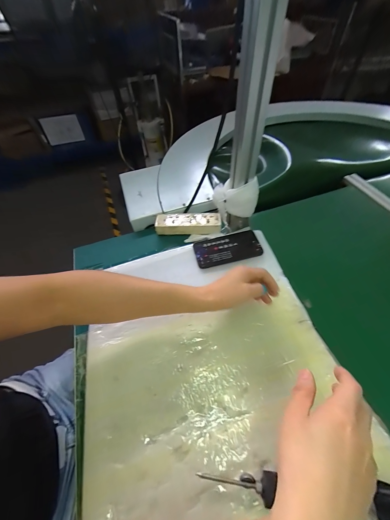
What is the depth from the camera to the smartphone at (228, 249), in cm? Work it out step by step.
Edge pixels: (195, 257), (259, 242)
Real span across the line of sight: about 15.5 cm
Apparent span = sqrt((259 - 195)^2 + (257 - 242)^2) = 66 px
Focal length: about 210 px
Distance = focal length * real span / apparent span = 210 * 15.5 / 66 = 49.3 cm
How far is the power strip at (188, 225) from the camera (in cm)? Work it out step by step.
Edge pixels: (154, 224), (221, 223)
Real span across the line of sight: about 17.6 cm
Apparent span = sqrt((221 - 154)^2 + (224 - 223)^2) = 67 px
Distance = focal length * real span / apparent span = 210 * 17.6 / 67 = 55.2 cm
